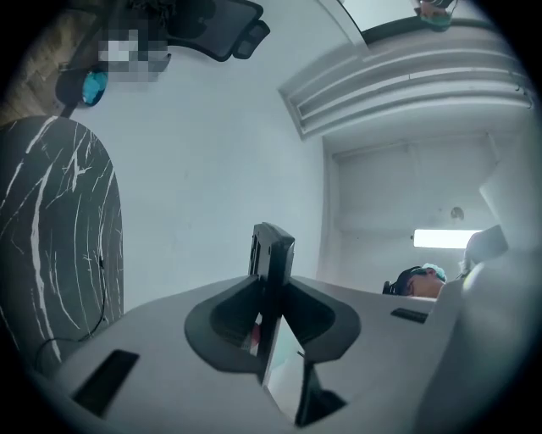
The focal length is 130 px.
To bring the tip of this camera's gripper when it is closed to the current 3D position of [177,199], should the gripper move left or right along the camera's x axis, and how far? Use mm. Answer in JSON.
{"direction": "left", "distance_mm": 520}

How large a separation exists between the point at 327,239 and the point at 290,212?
3.755 ft

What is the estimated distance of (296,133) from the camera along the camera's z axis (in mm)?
1313

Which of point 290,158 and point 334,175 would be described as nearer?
point 290,158

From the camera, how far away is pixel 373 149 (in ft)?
5.606

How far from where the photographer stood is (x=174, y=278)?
1.926 ft

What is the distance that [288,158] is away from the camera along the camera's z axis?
1196 mm

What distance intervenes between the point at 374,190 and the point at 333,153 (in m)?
1.002

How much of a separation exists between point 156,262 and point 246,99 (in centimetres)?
138.3

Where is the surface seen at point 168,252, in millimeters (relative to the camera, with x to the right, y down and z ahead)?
(-555, 204, 578)

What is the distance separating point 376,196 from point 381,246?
2.686 ft

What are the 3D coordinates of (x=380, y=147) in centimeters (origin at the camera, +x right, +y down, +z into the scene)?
(187.7, -114.9, 160.6)

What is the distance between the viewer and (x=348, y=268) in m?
1.965

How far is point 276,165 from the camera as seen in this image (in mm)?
1094

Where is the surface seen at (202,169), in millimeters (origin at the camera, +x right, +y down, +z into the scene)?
(-409, -281, 709)

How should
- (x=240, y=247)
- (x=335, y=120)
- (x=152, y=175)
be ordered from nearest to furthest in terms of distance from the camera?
(x=152, y=175)
(x=240, y=247)
(x=335, y=120)

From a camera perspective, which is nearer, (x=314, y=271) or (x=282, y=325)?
(x=282, y=325)

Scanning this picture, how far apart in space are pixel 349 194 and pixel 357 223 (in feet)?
1.770

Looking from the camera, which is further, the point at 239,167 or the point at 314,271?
the point at 314,271

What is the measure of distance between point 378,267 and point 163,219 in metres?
2.683

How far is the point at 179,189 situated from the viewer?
625 mm

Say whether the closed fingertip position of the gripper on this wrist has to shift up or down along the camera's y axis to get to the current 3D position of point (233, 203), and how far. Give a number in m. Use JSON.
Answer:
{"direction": "up", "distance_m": 0.128}

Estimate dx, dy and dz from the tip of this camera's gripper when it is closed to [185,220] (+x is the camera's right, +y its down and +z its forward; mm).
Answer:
(-485, -20, 536)

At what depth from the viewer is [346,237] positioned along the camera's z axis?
206.5 centimetres

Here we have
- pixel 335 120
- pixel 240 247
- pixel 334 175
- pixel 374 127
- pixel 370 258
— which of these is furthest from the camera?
pixel 334 175

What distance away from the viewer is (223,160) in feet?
2.591

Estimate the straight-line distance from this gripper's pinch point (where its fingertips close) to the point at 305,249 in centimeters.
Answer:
132.5
